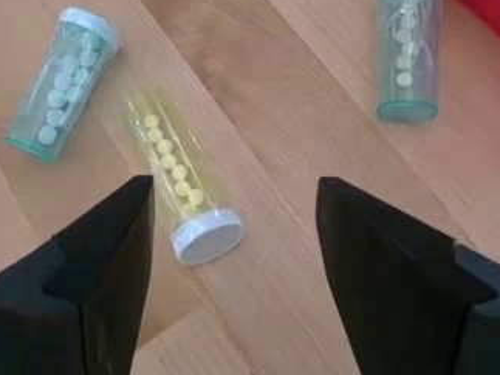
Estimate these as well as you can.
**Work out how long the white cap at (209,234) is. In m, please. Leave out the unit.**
0.027

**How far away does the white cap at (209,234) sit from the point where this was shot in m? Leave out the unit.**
0.184

